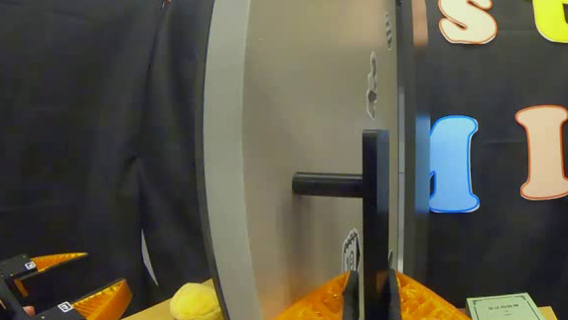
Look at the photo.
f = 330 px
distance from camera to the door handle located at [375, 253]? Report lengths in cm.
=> Depth: 11.2 centimetres.
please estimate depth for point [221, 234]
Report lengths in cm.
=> It's 9.7 centimetres away.
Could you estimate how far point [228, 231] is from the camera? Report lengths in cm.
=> Maybe 9.6 centimetres.
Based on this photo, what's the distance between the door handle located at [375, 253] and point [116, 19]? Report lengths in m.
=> ~1.241 metres
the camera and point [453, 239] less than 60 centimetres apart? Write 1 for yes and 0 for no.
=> 0
